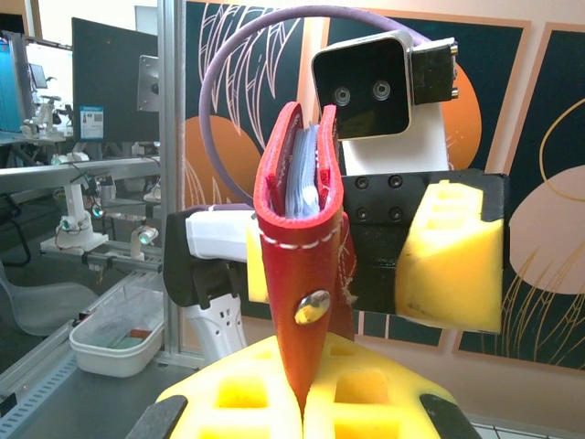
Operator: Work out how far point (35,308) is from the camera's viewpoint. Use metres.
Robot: Around 1.296 m.
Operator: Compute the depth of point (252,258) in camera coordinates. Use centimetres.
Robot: That's 13.5 cm.
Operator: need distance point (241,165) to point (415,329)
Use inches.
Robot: Roughly 19.5 in in a straight line.
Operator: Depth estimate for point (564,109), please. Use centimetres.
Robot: Maybe 59.5 cm.
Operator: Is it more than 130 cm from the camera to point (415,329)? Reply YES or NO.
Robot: NO
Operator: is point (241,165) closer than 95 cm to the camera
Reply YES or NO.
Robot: YES
